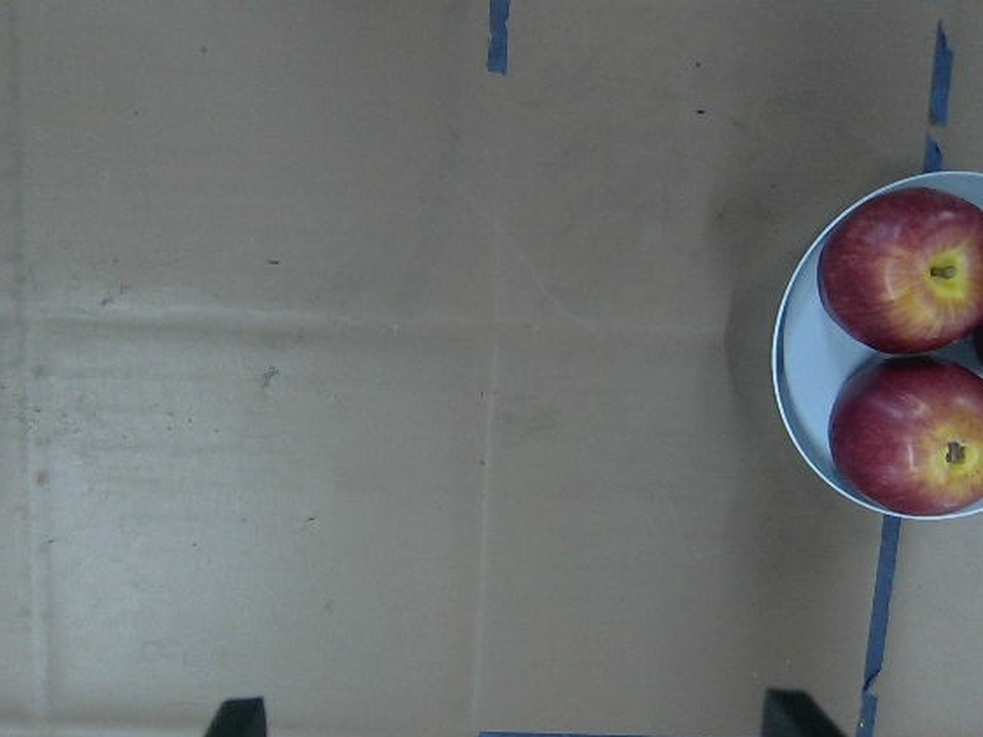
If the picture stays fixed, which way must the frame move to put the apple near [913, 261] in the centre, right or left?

right

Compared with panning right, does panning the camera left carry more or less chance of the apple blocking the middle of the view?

less

